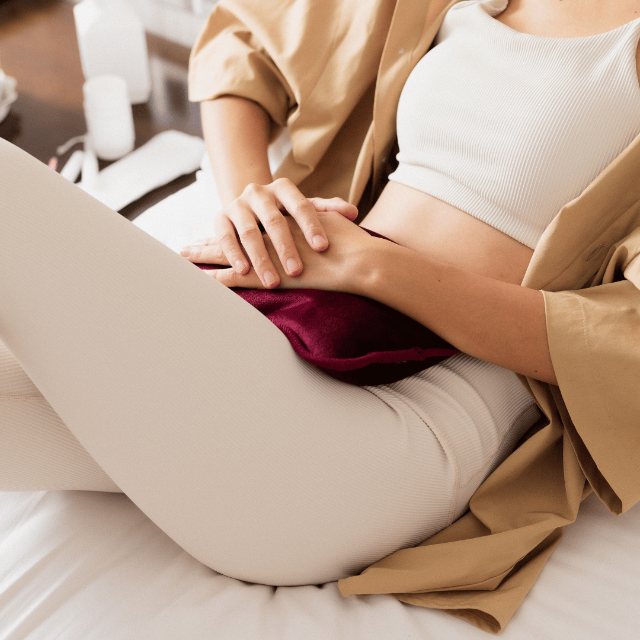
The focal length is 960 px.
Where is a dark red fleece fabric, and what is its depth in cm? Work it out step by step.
Pixel: (349, 333)
Edges: (199, 265), (439, 361)
Apparent size = √((439 - 199)² + (361 - 265)²) = 258 px
True size ≈ 25.0 cm
Depth = focal length · true size / apparent size = 960 · 25.0 / 258 = 93.0 cm
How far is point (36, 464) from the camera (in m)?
0.895
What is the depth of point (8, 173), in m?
0.807
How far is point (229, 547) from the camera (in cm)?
87.8
